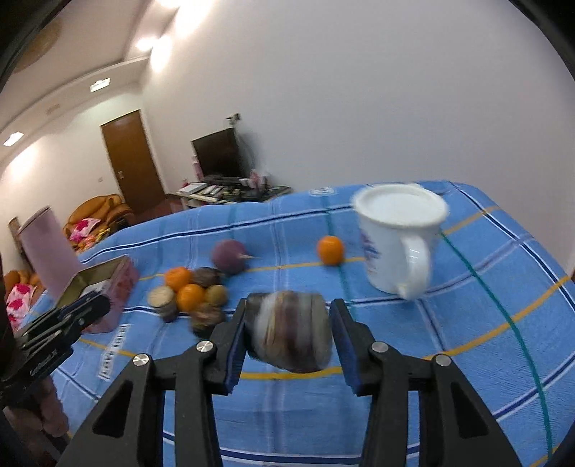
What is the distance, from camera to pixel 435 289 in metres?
0.203

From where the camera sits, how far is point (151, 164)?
353.8 centimetres

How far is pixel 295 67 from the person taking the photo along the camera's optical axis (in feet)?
3.362

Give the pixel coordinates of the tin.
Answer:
[104,284]

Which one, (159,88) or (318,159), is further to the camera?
(159,88)

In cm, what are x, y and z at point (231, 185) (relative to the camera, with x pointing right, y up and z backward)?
(-51.2, 53.6, -182.3)

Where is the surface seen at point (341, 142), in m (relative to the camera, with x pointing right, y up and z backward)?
(0.295, 0.610, -1.156)

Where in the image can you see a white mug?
[399, 244]

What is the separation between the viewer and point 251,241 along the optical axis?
327 millimetres

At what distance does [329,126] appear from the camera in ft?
3.747

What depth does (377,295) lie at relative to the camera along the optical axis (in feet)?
0.735

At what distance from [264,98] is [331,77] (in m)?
0.571

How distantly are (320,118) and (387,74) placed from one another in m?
0.507

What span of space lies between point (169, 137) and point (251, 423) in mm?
3610

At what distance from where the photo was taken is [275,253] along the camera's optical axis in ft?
1.048

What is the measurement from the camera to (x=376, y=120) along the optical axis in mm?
940

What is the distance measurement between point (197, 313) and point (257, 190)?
1415 mm

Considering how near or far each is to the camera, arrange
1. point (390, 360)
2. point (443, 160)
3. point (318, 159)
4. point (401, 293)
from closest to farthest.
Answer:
point (390, 360) < point (401, 293) < point (443, 160) < point (318, 159)

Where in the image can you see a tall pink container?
[47, 248]

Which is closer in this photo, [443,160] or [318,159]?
[443,160]
